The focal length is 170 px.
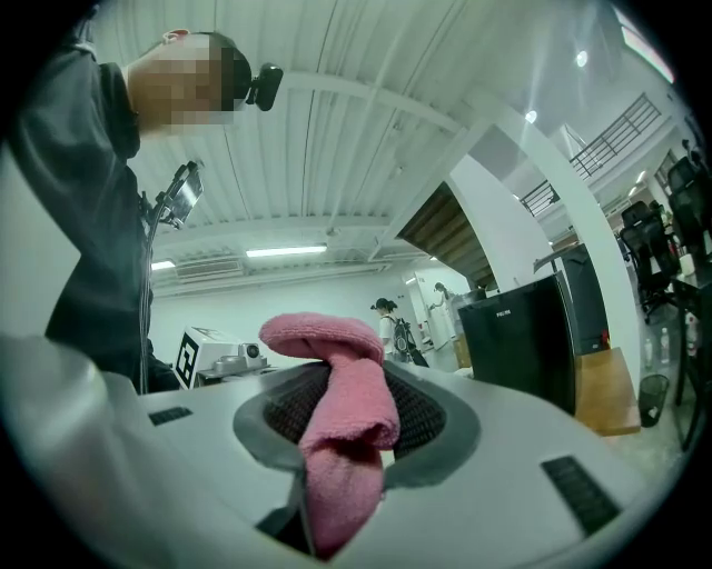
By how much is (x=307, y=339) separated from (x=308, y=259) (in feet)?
12.190

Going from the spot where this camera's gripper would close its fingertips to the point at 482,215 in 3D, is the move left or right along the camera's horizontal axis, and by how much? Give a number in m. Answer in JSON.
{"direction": "right", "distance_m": 1.504}

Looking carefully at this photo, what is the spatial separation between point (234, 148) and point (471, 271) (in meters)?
4.309

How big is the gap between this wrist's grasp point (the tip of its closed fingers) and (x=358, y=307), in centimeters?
382.3

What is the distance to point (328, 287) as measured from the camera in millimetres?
3827

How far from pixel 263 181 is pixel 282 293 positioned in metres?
2.352

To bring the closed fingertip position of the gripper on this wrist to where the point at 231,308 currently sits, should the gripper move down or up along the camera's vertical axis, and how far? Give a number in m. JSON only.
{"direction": "down", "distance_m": 0.501}

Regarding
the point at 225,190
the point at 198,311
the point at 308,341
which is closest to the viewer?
the point at 308,341

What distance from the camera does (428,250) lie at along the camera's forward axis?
316.2cm

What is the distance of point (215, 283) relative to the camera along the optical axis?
2735 millimetres

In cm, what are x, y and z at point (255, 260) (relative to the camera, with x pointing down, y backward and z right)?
(-42.6, -314.5, -199.2)

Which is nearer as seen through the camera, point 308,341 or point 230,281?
point 308,341

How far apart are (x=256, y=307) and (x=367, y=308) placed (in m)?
2.466

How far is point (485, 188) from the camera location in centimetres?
201.8

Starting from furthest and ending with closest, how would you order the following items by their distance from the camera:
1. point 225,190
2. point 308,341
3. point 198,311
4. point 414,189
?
point 198,311
point 414,189
point 225,190
point 308,341

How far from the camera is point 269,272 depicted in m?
3.305

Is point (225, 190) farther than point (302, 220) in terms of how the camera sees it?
No

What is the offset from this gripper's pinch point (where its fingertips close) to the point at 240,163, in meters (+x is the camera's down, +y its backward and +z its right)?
(-1.254, -1.209, -1.134)

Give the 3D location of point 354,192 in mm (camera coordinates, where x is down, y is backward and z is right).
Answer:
(-1215, -2141, 22)

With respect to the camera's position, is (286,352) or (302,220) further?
(302,220)

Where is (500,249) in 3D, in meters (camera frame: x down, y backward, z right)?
(-0.345, -1.457, 1.593)

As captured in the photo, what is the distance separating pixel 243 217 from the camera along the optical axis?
200.5cm

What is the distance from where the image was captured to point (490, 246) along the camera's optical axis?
1429 millimetres

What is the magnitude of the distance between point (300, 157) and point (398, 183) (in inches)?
52.94

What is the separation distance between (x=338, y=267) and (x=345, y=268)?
0.498 feet

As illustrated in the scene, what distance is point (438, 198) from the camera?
218.4 centimetres

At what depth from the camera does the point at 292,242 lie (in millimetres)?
2815
